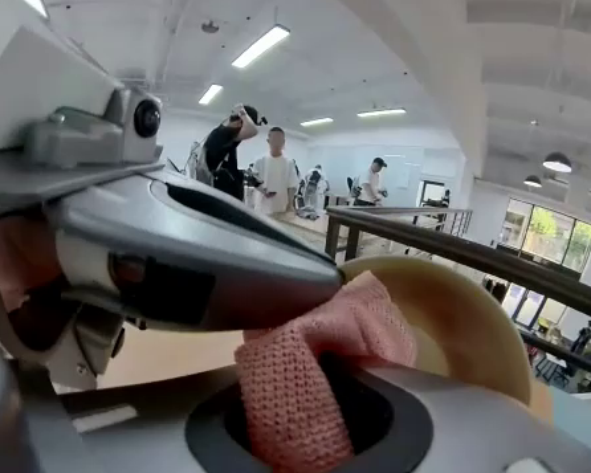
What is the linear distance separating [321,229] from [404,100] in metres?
5.202

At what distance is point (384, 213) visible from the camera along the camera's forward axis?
53.48 inches

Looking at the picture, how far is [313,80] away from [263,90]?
5.480 ft

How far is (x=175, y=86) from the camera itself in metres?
4.478

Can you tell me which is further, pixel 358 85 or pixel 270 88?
pixel 270 88

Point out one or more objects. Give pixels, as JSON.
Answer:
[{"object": "pink knitted cloth", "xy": [301, 392]}, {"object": "bowl", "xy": [479, 317]}]

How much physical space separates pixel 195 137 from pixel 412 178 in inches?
252.54

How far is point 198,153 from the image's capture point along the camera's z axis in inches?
57.88

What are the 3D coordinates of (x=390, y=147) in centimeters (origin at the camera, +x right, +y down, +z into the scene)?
(264.1, -256.7, 512.6)

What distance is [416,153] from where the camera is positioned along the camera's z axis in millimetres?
4661

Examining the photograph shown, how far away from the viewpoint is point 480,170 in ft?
16.073

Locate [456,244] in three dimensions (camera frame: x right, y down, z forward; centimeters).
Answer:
(56.0, 2.0, 57.7)

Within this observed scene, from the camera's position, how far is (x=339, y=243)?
1191 millimetres

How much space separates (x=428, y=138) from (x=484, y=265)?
5.506m

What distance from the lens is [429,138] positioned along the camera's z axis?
14.279 feet

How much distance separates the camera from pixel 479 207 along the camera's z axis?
5171 millimetres

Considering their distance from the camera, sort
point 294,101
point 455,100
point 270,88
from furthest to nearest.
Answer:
point 294,101
point 270,88
point 455,100

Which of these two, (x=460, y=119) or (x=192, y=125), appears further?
(x=192, y=125)
